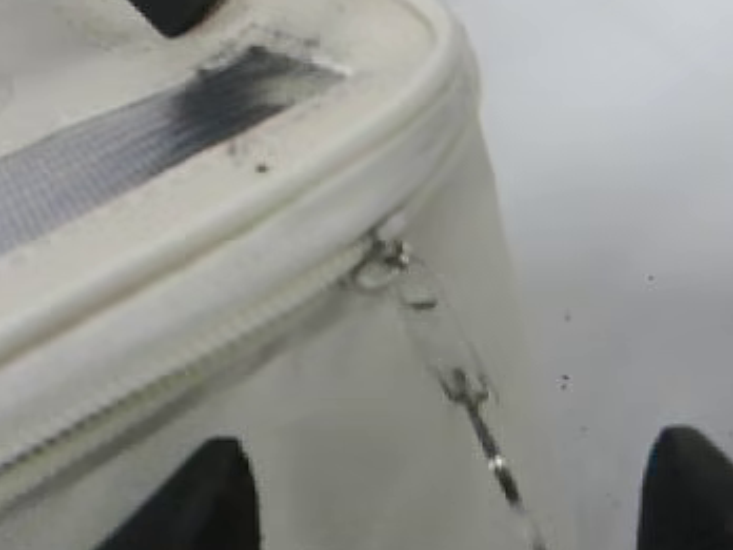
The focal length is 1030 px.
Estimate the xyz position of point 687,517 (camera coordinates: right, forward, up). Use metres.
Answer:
(0.031, 0.097, -0.023)

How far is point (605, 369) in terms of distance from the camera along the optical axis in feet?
0.816

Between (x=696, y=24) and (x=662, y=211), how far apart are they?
0.081m

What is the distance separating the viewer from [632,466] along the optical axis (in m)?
0.228

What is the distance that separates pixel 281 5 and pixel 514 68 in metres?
0.193

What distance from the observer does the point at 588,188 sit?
0.950 feet

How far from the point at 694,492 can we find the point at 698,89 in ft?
0.744

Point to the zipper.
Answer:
(148,380)

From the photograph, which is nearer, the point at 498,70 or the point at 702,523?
the point at 702,523

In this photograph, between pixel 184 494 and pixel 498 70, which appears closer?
pixel 184 494

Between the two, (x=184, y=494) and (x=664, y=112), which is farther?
(x=664, y=112)

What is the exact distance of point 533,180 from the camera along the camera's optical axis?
30.0 cm

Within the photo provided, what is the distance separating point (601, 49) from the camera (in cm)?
32.9

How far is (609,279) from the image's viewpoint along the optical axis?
266mm

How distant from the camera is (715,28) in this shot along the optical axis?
317 mm

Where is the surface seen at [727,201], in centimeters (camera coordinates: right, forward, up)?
(9.6, 26.8, 2.0)

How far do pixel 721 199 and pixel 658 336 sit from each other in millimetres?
47

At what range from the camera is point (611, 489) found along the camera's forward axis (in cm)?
22.7
